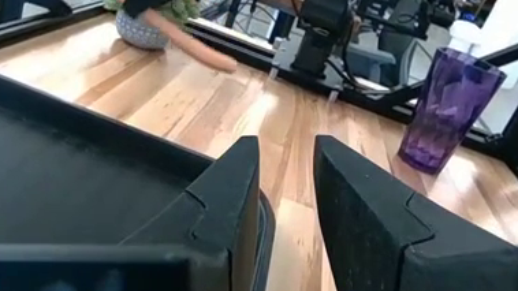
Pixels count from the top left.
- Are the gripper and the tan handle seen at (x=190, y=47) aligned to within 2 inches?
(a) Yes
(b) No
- (b) No
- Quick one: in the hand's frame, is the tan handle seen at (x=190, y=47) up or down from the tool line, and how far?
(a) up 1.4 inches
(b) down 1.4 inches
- (b) down 1.4 inches
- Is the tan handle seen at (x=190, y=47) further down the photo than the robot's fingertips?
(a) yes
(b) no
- (b) no
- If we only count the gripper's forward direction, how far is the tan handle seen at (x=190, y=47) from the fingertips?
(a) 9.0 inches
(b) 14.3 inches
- (a) 9.0 inches
